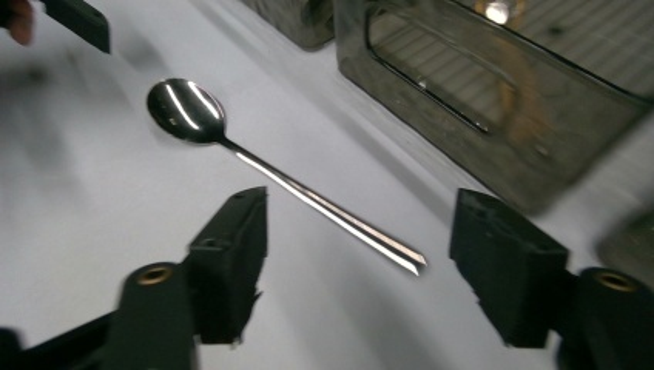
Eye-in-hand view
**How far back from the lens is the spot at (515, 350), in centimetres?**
Close to 12.4 cm.

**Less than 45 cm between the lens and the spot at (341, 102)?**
Yes

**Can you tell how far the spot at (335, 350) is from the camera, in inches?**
Looks like 5.3 in.

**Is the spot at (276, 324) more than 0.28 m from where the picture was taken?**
No

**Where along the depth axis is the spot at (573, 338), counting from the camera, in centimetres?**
6.0 cm or so.

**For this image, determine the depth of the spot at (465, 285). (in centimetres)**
Roughly 14.3 cm.

